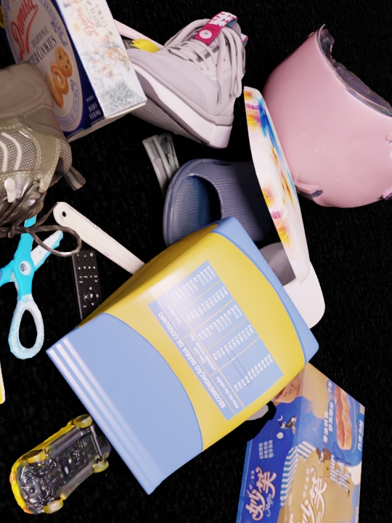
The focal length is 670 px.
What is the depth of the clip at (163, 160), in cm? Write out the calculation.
Edges: (143, 139), (165, 194)
True span parallel to the image plane ≈ 6.5 cm
Span in the image = √((165 − 143)² + (194 − 139)²) = 59 px
Depth = focal length × true span / span in the image = 670 × 6.5 / 59 = 73.8 cm
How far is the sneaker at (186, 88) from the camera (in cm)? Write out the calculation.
Edges: (221, 11), (221, 148)
True span parallel to the image plane ≈ 13.2 cm
Span in the image = 148 − 11 = 137 px
Depth = focal length × true span / span in the image = 670 × 13.2 / 137 = 64.6 cm
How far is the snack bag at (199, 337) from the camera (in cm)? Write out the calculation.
Edges: (94, 420), (278, 280)
True span parallel to the image plane ≈ 20.8 cm
Span in the image = √((278 − 94)² + (420 − 280)²) = 231 px
Depth = focal length × true span / span in the image = 670 × 20.8 / 231 = 60.3 cm
